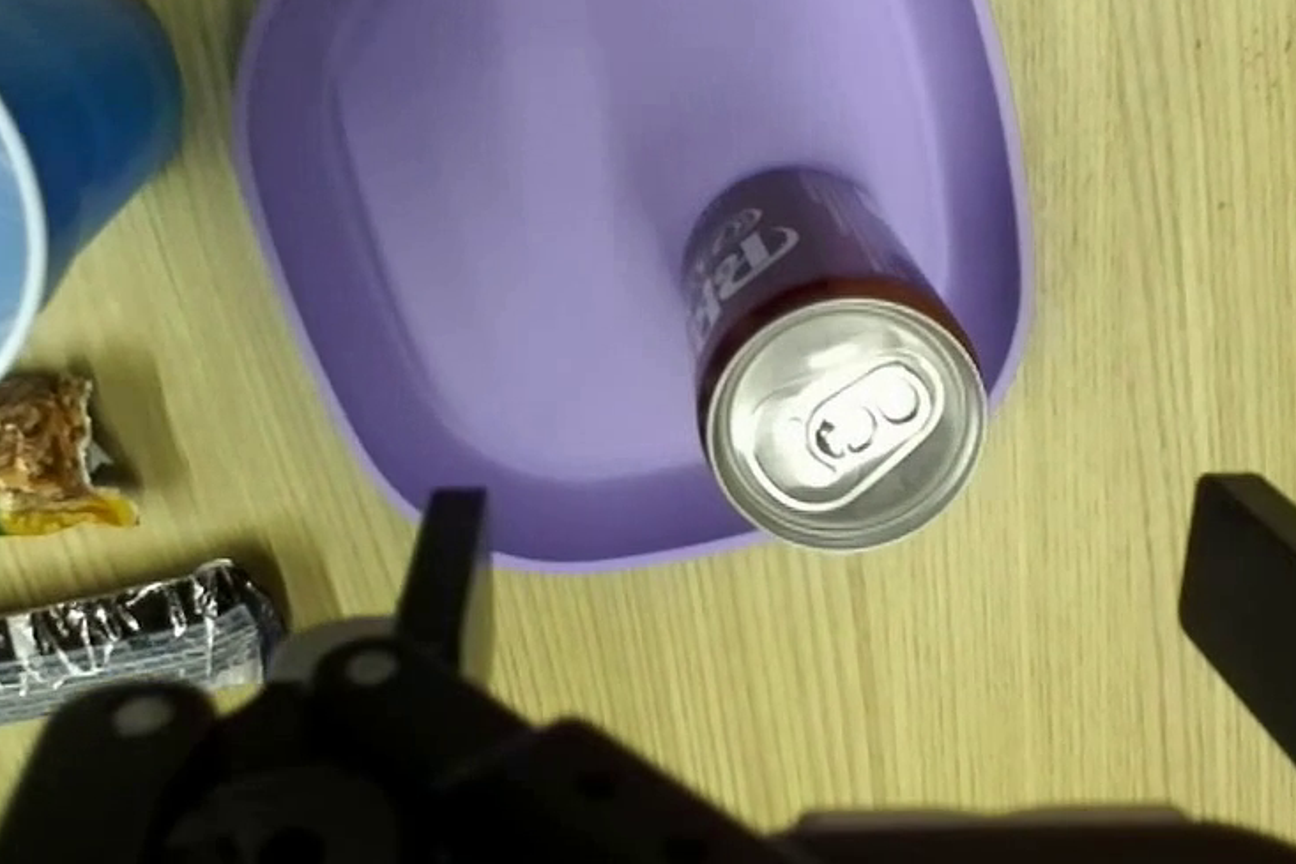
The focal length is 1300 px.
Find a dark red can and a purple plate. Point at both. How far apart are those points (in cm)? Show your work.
Dark red can: pixel (833, 361), depth ≈ 23.9 cm
Purple plate: pixel (540, 205), depth ≈ 34.7 cm
Offset across the image ≈ 7.4 cm
Depth offset = 34.7 − 23.9 = 10.8 cm
Total distance = √(offset across the image² + depth offset²) = √(7.4² + 10.8²) = 13.1 cm
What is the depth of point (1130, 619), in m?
0.388
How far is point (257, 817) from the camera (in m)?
0.113
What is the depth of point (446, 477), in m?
0.371
